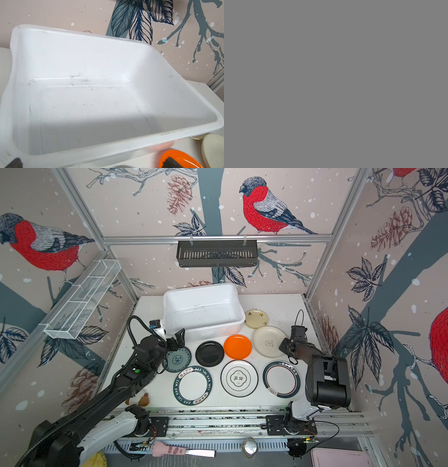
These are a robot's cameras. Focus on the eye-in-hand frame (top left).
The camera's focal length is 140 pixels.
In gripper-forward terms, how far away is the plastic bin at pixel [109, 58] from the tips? Around 38.7 centimetres
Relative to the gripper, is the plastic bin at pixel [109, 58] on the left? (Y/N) N
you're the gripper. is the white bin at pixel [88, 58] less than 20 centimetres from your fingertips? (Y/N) N
